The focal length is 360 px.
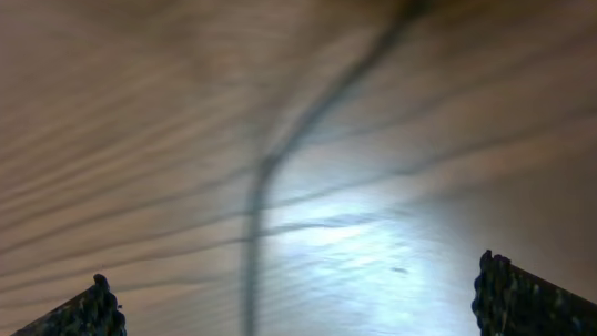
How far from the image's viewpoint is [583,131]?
0.517 ft

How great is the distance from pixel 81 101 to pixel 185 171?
5.6cm

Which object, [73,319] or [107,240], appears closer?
[73,319]

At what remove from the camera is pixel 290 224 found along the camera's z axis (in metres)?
0.179

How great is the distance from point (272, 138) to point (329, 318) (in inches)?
4.30

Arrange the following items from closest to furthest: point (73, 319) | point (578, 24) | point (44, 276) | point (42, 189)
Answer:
point (73, 319)
point (578, 24)
point (42, 189)
point (44, 276)

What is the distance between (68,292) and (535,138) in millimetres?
256

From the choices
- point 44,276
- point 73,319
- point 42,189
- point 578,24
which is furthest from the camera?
point 44,276

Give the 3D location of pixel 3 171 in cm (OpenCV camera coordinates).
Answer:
(-14.9, 0.2, 17.5)

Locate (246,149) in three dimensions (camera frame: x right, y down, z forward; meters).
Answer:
(-0.024, -0.009, 0.166)

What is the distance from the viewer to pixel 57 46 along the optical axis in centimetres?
15.2

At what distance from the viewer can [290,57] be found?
0.150m

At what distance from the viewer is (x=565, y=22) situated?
0.142m

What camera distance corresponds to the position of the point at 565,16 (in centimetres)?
14.1

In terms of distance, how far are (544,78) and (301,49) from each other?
0.327 feet

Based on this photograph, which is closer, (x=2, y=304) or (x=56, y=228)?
(x=56, y=228)

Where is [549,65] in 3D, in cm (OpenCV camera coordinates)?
(10.1, -4.1, 14.8)

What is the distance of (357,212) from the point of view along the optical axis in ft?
0.576

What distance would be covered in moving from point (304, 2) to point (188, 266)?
0.142 metres

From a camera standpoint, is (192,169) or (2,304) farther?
(2,304)

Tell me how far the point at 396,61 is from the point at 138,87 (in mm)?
111

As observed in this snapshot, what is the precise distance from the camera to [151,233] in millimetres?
185

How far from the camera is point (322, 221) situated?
17.8 cm
